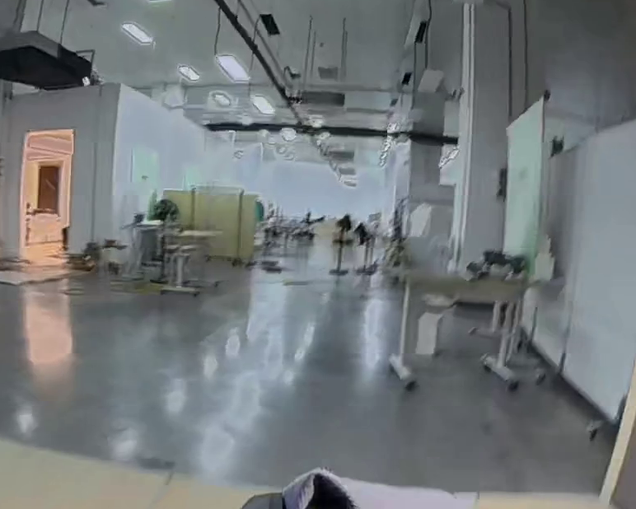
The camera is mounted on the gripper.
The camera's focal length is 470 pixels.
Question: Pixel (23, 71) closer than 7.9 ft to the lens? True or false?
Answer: False.

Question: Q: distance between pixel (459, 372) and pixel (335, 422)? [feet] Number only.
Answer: 4.0

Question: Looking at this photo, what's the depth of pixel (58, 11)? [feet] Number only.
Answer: 19.8

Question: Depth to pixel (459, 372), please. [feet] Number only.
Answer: 10.1

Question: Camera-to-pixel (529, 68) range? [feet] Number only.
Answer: 17.3

